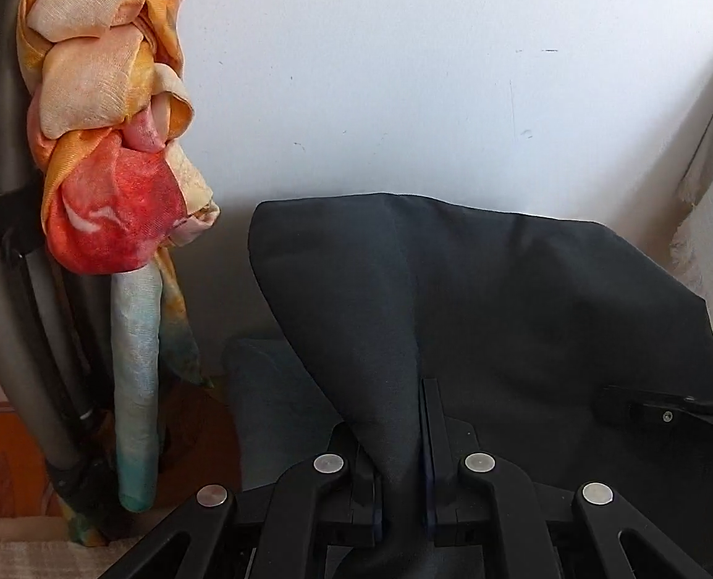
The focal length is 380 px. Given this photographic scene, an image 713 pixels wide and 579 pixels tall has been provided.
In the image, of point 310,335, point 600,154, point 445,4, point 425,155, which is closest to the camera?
point 310,335

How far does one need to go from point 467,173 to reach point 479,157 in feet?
0.047

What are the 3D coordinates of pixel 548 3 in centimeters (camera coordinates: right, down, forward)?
(11.5, -18.4, 16.6)

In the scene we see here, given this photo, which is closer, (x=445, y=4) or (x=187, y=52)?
(x=187, y=52)

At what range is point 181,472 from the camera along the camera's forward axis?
0.172 metres

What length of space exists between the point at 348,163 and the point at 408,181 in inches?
1.74

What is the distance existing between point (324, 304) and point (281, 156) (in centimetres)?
10.8

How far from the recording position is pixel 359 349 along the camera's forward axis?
0.353 feet

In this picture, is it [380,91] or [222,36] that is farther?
[380,91]

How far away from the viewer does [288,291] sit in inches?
4.84

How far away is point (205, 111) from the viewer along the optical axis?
157 millimetres

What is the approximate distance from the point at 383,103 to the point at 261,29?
79 millimetres

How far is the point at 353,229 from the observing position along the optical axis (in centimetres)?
13.8

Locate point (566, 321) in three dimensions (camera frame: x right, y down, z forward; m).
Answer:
(0.092, 0.015, 0.149)

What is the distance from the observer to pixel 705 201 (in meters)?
0.281

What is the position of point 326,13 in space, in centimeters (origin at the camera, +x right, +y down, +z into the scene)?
(-1.9, -13.0, 14.4)

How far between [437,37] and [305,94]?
0.079m

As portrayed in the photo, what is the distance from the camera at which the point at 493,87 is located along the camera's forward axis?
0.203m

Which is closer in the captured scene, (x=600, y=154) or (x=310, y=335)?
(x=310, y=335)

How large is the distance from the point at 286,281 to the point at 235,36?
0.117 metres

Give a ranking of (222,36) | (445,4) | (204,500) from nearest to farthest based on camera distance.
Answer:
(204,500) → (222,36) → (445,4)

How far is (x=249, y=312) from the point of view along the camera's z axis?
250 millimetres

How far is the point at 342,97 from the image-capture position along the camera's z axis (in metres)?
0.179
